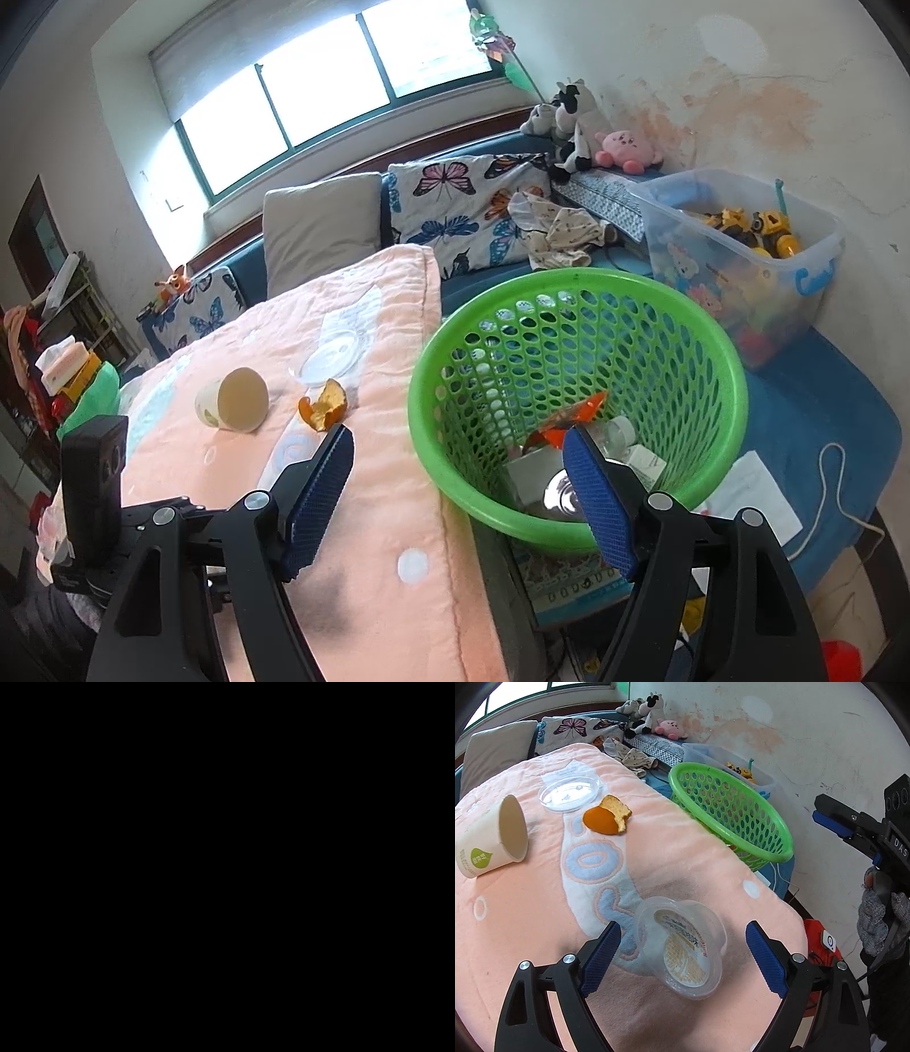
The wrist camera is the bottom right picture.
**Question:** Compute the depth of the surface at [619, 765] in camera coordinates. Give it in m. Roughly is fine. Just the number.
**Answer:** 0.27

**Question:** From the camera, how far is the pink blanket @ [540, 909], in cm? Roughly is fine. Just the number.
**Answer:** 11

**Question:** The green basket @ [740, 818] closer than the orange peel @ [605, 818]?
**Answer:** No

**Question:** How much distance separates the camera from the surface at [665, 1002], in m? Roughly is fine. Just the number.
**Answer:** 0.10

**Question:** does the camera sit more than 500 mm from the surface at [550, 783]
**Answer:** No

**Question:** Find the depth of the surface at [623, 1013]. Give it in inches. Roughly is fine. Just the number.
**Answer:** 3

